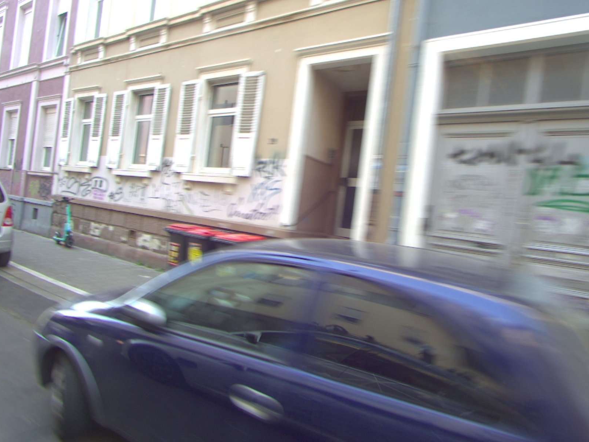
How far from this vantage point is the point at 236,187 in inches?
267

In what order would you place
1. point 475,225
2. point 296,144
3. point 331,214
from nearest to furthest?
1. point 475,225
2. point 296,144
3. point 331,214

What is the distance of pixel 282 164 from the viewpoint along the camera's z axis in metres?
6.18

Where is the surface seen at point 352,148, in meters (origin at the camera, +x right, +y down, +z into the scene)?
(1.21, -1.46, 7.53)

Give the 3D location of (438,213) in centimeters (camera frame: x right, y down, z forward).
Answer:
(194, -10, 480)

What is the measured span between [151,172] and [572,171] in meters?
7.70

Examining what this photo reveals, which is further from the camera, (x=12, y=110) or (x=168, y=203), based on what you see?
(x=12, y=110)

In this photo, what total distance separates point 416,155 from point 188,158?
15.4 ft

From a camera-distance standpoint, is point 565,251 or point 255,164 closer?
point 565,251

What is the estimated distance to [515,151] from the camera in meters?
4.30

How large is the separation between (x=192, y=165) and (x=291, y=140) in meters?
2.49

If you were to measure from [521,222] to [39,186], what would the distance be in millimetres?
13013

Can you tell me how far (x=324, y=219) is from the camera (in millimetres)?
6888

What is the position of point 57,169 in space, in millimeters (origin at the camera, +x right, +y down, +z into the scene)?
(-6842, -1417, 11008)

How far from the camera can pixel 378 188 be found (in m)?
5.02

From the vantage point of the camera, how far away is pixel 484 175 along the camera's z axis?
4493mm

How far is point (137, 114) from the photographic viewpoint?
9201 millimetres

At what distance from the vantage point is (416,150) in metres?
4.84

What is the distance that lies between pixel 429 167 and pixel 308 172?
216 cm

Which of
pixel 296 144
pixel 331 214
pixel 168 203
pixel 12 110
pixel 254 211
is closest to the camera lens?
pixel 296 144

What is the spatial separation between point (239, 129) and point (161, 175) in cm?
244

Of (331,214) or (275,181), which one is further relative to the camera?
(331,214)

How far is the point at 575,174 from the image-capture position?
3930 mm
